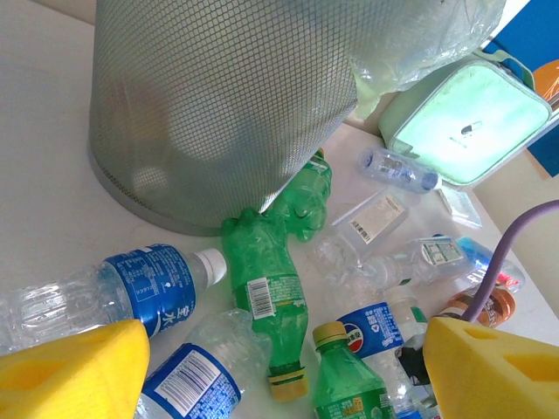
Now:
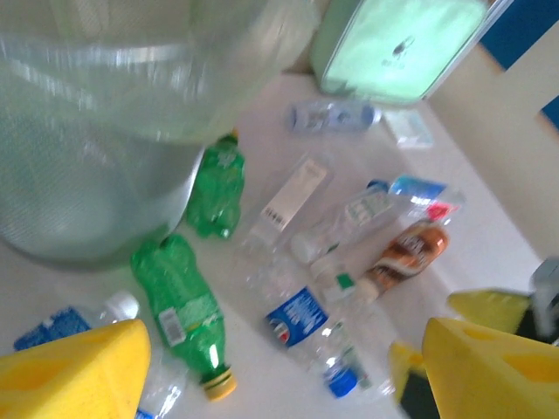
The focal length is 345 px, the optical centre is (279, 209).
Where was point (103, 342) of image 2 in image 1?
on the gripper
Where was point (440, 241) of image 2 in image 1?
[508, 305]
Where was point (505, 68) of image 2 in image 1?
[551, 175]
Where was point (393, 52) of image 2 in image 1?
[461, 131]
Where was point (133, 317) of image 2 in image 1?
[218, 278]
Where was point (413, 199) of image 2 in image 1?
[477, 261]
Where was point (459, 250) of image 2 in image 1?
[513, 329]
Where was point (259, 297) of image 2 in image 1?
[327, 310]
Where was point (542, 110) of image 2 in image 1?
out of view
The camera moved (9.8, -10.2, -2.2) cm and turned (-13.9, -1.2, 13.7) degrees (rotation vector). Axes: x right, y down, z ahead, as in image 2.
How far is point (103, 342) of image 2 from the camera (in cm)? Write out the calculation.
Same point in image 1: it moves with the camera, so can't triangulate
Estimated depth ≈ 7.7 cm
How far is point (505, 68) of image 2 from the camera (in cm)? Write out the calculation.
Same point in image 1: (551, 175)
Lens distortion: small
With the camera's turn undone = (551, 175) rotated by (13.9, 1.2, -13.7) degrees = (558, 13)
Parallax in y = 13 - 68 = -55 px
Pixels from centre = 13 - 209 = -196 px
Depth = (focal length * move down - pixels from centre * move ahead) / parallax = (345 * (-10.2) - (-196) * (-2.2)) / (-55) = (-3519 - 431.2) / (-55) = -3950.2 / (-55) = 71.8 cm
